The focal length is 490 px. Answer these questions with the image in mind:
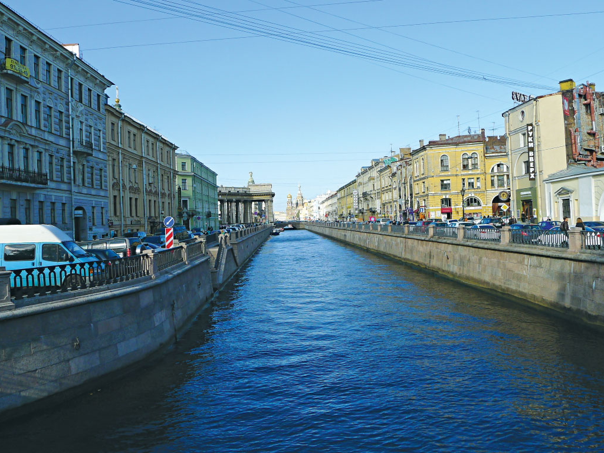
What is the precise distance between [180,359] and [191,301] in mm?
5793

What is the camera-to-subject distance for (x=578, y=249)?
17106 mm

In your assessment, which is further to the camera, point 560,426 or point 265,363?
point 265,363

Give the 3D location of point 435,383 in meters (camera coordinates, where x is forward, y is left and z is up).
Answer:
(12.01, -3.28, -3.86)

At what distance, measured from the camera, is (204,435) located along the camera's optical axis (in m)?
9.79

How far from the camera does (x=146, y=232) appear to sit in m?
53.0

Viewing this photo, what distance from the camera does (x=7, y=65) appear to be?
27.6 m

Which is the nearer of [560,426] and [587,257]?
[560,426]

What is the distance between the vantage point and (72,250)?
15732mm

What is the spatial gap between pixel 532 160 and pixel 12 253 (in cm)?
3999

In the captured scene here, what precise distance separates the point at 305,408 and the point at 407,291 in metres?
16.3

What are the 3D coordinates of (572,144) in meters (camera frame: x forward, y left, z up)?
(39.83, -22.28, 6.78)

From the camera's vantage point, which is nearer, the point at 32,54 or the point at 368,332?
the point at 368,332

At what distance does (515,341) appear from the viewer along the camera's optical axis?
50.6 ft

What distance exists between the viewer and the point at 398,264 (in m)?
41.0

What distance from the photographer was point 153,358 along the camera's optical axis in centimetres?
1400

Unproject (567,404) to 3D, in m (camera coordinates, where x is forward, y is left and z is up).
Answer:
(10.59, -5.81, -3.90)

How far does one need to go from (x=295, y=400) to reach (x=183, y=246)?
10.8m

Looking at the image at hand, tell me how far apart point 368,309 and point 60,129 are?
26171 millimetres

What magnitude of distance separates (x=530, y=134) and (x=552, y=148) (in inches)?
91.9

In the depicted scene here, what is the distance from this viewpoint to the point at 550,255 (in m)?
18.6

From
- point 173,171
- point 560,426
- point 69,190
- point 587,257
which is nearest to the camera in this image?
point 560,426

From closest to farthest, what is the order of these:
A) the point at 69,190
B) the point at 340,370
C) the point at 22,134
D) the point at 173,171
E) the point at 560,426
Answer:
the point at 560,426 < the point at 340,370 < the point at 22,134 < the point at 69,190 < the point at 173,171
